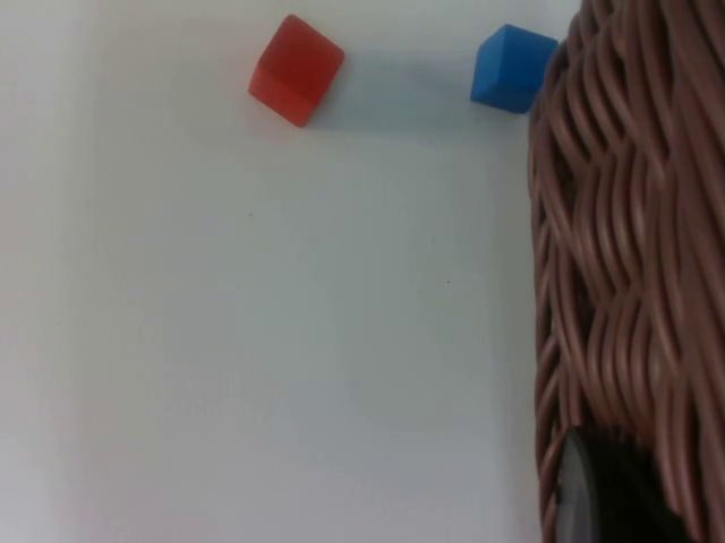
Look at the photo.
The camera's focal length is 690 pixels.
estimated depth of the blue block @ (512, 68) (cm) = 32.5
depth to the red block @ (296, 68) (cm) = 29.0
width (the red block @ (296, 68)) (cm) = 3.0
